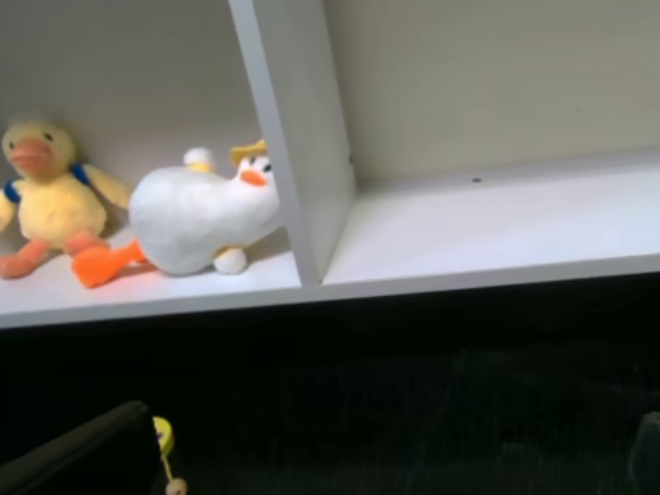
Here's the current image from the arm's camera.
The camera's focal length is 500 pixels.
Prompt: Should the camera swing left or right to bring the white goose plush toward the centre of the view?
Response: left

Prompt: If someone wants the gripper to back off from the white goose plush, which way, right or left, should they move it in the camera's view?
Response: right

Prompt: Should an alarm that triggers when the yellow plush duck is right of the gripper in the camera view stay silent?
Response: yes

